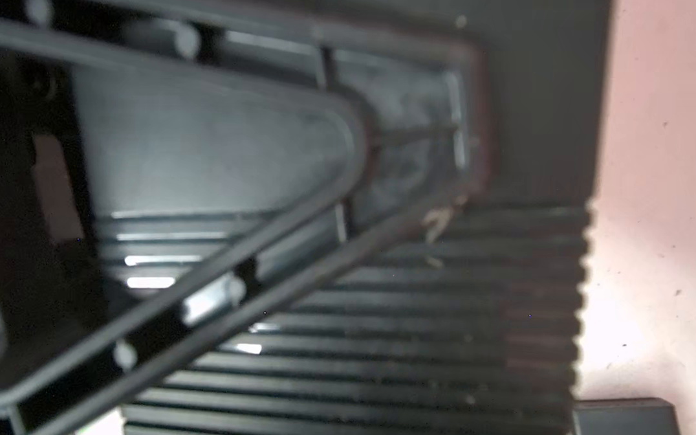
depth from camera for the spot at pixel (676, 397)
18.5cm
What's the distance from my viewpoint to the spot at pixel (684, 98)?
20.8cm
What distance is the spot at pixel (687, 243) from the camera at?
19.5cm
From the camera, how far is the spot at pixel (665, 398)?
18.6cm
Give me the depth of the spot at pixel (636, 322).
19.5cm
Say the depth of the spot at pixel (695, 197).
19.8cm
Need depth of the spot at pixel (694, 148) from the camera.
20.2cm
